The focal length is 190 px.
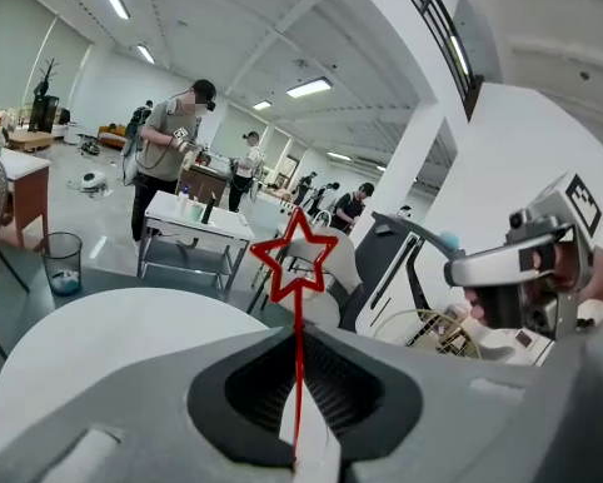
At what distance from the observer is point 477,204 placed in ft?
5.727

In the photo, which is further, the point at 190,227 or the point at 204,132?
the point at 204,132

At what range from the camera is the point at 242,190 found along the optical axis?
3096 millimetres

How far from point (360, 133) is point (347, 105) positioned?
0.982 meters

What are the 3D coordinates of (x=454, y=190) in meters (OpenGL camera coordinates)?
(1.976, 0.632, -1.971)

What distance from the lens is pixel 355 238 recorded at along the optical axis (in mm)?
1912

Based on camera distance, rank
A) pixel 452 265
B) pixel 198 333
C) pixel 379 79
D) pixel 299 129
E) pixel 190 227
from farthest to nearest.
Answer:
pixel 299 129 > pixel 379 79 > pixel 190 227 > pixel 198 333 > pixel 452 265

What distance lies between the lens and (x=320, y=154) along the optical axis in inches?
179.75

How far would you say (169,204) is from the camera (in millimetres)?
1058

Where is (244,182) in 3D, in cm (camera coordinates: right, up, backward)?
(-96.8, 100.4, -301.7)

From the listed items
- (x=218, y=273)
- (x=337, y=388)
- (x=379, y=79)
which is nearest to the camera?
(x=337, y=388)

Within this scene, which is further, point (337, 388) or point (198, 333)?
point (198, 333)

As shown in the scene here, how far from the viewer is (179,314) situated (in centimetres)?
33.5

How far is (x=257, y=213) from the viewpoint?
12.698ft

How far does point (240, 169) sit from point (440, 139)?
9.875 ft

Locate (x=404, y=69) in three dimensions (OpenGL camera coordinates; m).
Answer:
(0.965, 1.592, -1.217)

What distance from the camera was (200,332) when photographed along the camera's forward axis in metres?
0.331

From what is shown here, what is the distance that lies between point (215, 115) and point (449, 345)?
6.354 m

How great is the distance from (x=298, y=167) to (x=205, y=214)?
3920 mm

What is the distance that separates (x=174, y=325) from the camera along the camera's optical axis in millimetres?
308

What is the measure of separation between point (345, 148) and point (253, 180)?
2.820 m

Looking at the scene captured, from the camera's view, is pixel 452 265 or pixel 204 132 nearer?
pixel 452 265

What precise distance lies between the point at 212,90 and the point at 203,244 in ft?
5.380
